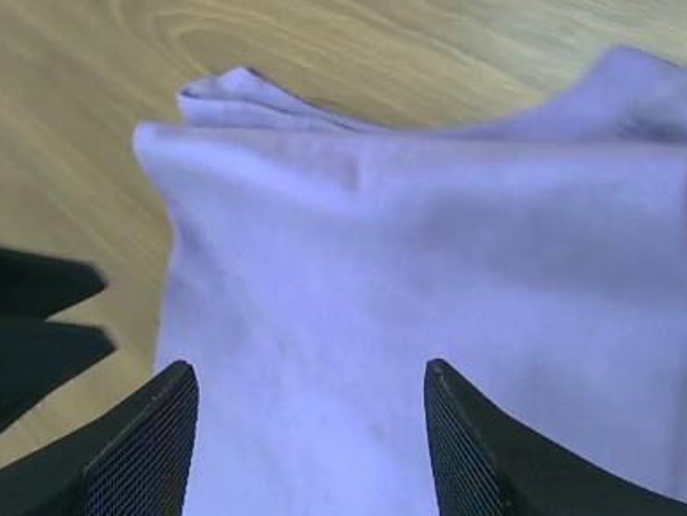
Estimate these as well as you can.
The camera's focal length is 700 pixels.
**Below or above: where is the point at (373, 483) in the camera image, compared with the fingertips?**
below

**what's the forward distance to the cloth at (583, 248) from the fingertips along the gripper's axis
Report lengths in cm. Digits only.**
4.7

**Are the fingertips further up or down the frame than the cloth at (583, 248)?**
down

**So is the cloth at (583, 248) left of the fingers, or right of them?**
right

